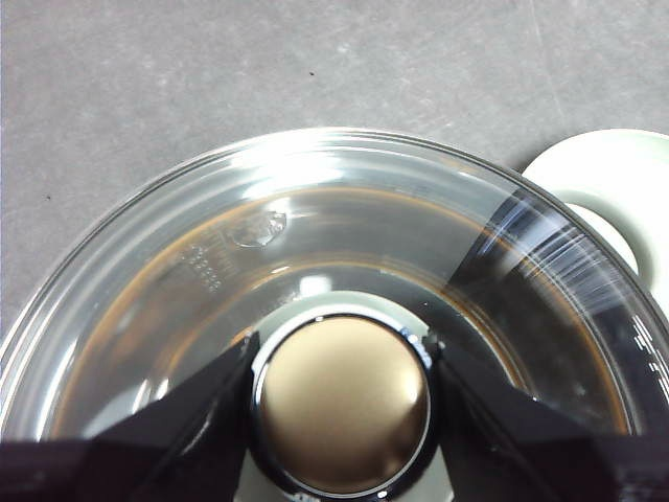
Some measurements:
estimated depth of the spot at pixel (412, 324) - 11.9 cm
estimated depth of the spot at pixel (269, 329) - 12.7 cm
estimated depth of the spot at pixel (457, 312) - 22.1 cm
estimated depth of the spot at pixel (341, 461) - 9.8 cm
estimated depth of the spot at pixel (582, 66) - 41.3 cm
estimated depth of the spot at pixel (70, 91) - 39.7 cm
